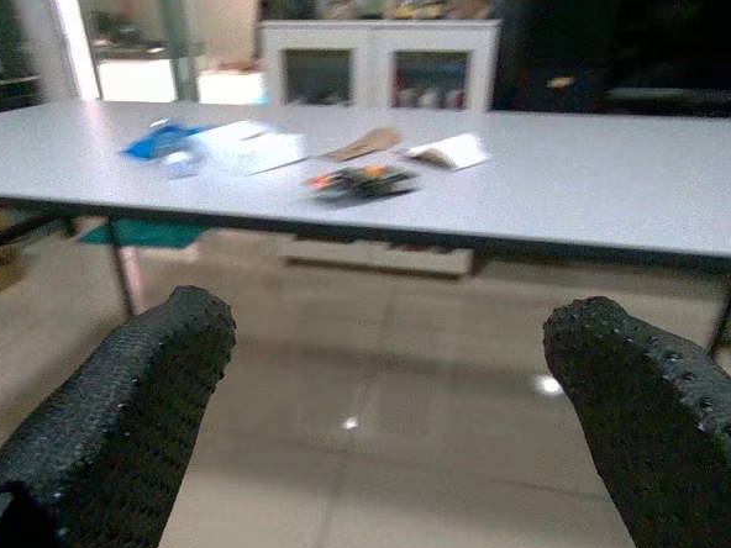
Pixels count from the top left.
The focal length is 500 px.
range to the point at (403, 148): 0.767 meters
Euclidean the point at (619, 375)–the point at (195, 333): 0.071 meters
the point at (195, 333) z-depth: 0.085 meters
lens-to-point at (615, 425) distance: 0.084 meters
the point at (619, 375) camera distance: 0.083 meters
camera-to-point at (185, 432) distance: 0.084 meters
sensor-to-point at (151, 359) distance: 0.071 meters
